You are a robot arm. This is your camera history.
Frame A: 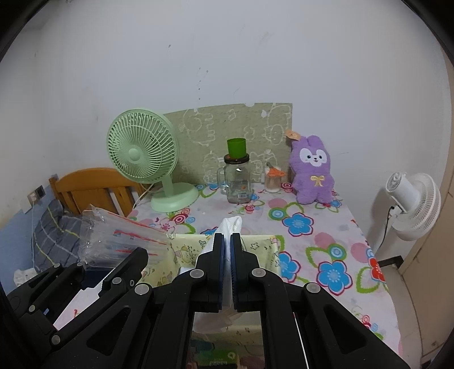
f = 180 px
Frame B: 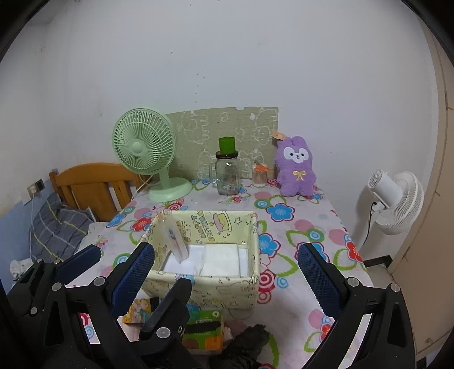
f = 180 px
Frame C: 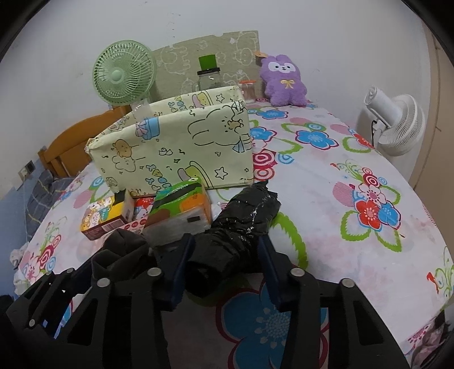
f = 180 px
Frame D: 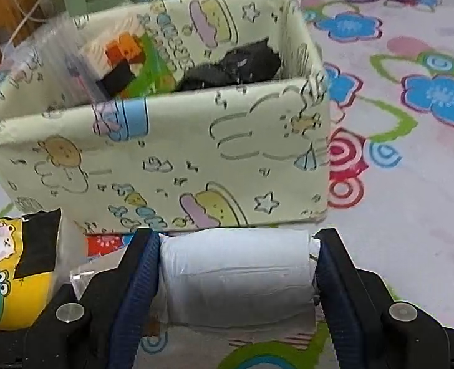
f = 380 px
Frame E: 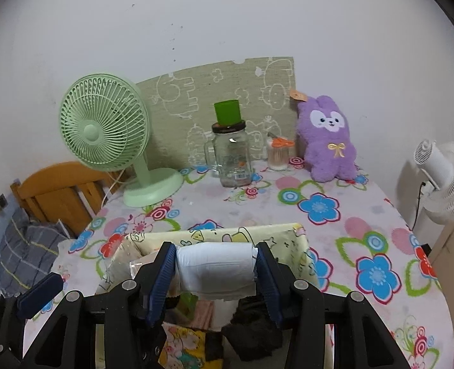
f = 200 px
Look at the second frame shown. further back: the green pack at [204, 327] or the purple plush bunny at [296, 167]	The purple plush bunny
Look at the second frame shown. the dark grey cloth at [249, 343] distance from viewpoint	16.6 cm
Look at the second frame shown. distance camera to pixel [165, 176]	60.3 cm
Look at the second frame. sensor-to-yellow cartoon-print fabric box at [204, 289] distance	21.1 cm
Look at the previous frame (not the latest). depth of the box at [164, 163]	19.0 cm
